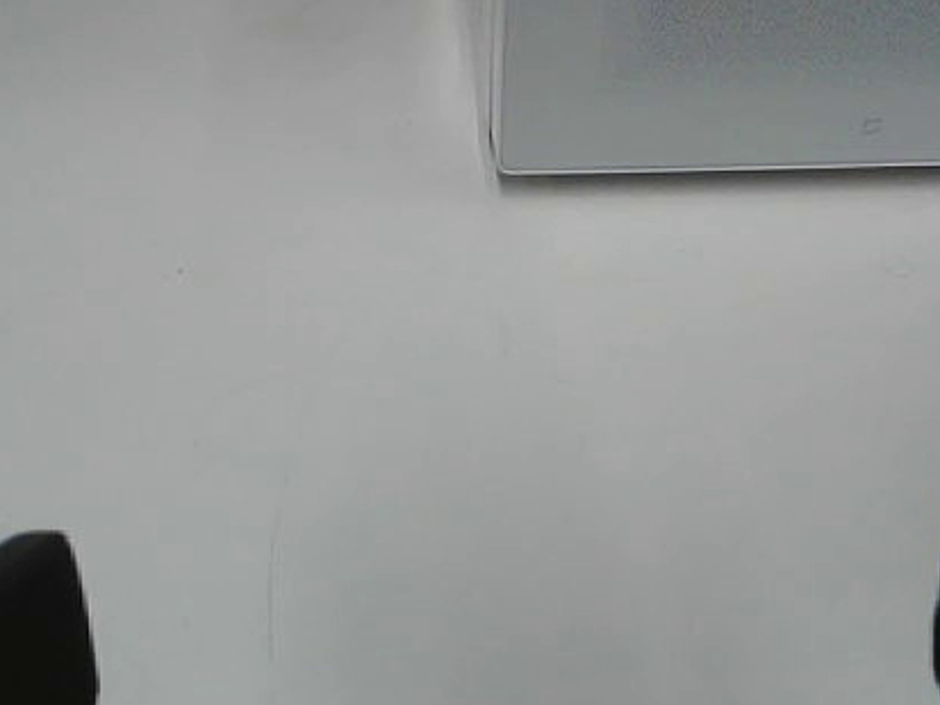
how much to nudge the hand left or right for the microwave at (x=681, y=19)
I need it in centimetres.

right: 7.5 centimetres

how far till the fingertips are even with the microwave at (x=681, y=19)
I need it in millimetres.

~395 millimetres

